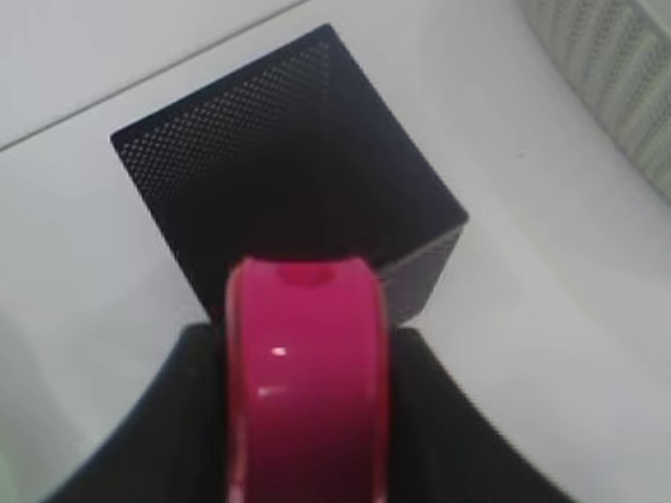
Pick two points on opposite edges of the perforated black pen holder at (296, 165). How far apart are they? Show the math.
True size ≈ 6.9 cm
Opposite edges: (181, 271), (412, 142)
Apparent size = sqrt((412 - 181)^2 + (271 - 142)^2) = 265 px
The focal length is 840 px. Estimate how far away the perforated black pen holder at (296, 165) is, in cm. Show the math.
Depth = focal length * true size / apparent size = 840 * 6.9 / 265 = 21.9 cm
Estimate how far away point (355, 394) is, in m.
0.098
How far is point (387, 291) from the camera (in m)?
0.233
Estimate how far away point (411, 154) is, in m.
0.224
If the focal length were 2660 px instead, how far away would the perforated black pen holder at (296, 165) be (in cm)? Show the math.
Depth = focal length * true size / apparent size = 2660 * 6.9 / 265 = 69.3 cm
